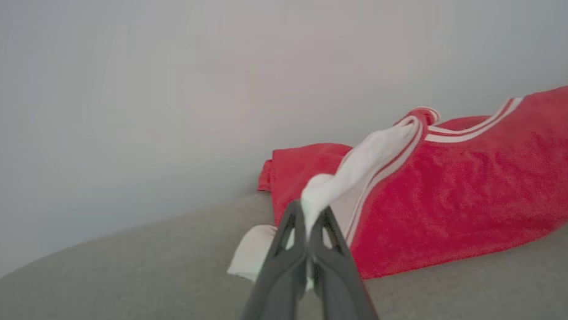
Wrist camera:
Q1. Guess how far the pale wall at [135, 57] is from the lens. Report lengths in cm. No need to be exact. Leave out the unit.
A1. 30

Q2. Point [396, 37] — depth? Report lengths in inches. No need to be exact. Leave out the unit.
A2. 13

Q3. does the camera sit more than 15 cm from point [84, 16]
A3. Yes

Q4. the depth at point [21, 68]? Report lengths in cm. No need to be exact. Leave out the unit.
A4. 28

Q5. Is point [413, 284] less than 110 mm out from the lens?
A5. No

